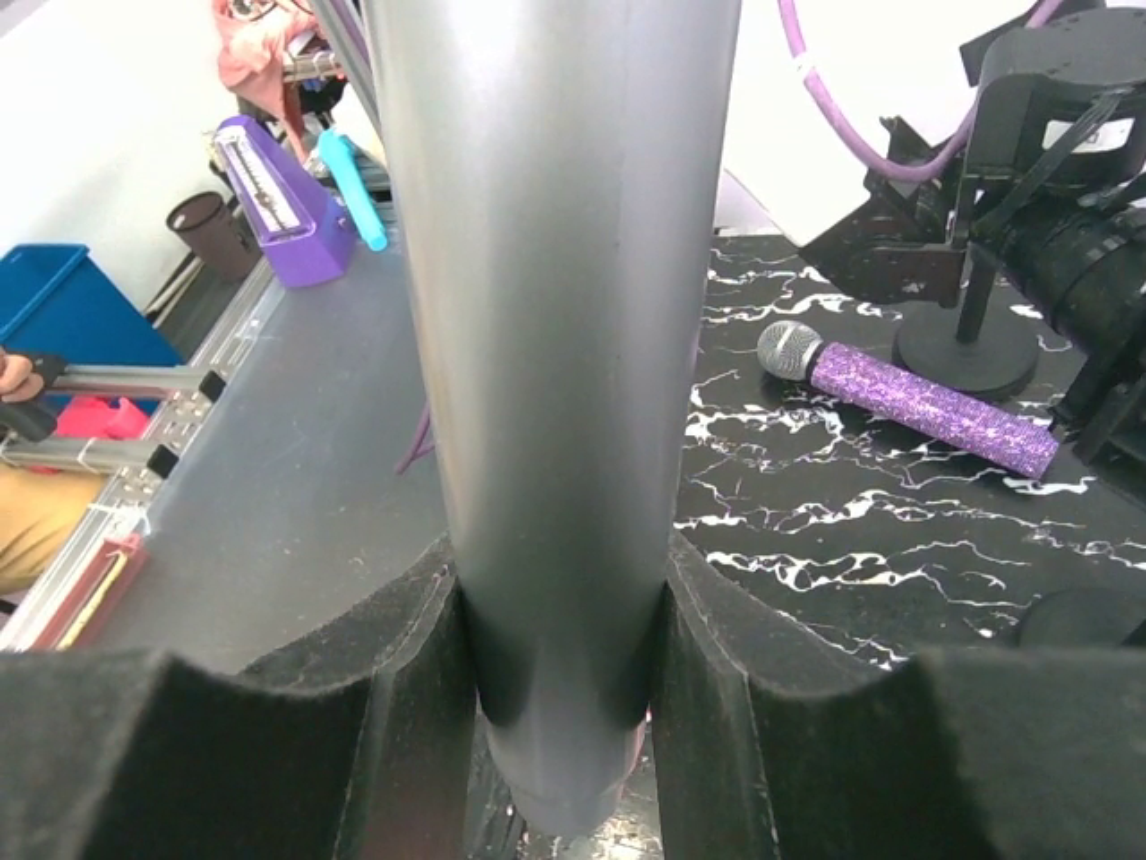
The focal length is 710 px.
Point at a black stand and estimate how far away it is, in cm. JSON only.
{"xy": [976, 350], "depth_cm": 57.5}
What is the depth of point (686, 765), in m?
0.092
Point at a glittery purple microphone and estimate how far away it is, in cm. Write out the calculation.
Location: (957, 420)
Edge pixels: (759, 338), (1053, 456)
Span in the image = sqrt((1053 - 759)^2 + (456 - 338)^2) = 317 px
Actual span: about 23.6 cm
Depth = focal length * actual span / span in the image = 710 * 23.6 / 317 = 52.9 cm
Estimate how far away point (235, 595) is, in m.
0.653
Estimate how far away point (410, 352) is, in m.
0.790
